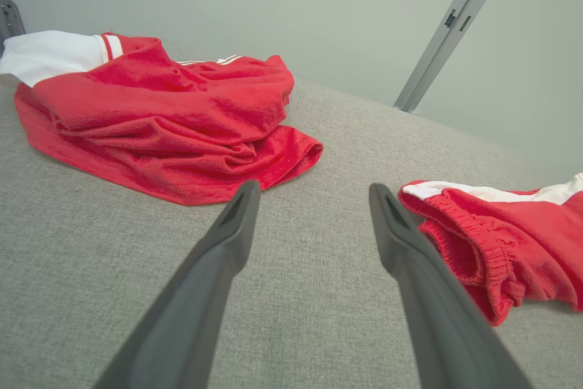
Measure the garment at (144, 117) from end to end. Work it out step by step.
Real size ≈ 24.0 cm
Endpoints: (15, 99), (320, 143)
Apparent size = √((320 − 15)² + (143 − 99)²) = 308 px
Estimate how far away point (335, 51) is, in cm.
65.8
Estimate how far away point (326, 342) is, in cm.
16.5
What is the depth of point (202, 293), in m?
0.067
